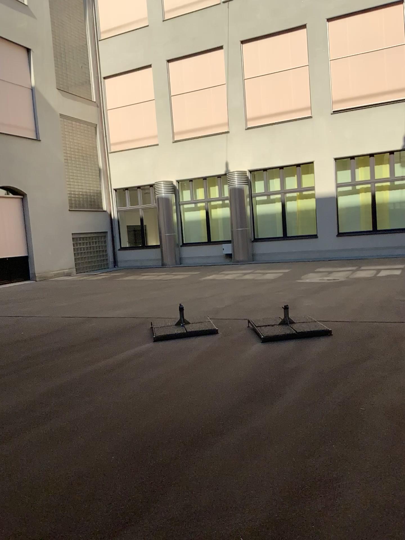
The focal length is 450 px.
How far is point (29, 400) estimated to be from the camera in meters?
4.12

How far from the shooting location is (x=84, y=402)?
3.97m

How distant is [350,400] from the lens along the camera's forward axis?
354 centimetres

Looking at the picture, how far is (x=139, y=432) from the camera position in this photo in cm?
333

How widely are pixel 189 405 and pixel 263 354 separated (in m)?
1.34

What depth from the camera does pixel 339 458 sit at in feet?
9.00

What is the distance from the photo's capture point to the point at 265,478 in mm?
2598

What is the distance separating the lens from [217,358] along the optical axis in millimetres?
4848

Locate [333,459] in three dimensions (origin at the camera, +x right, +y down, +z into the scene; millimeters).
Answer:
(785, 1156, 2723)

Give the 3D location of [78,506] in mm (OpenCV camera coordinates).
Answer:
(-697, 1322, 2508)

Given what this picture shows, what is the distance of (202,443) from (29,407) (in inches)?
69.6

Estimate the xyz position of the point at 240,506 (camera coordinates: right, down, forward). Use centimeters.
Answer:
(20, 125, 237)

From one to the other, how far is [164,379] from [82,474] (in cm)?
162

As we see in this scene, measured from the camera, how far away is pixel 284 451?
2.88 m

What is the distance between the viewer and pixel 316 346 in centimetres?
495
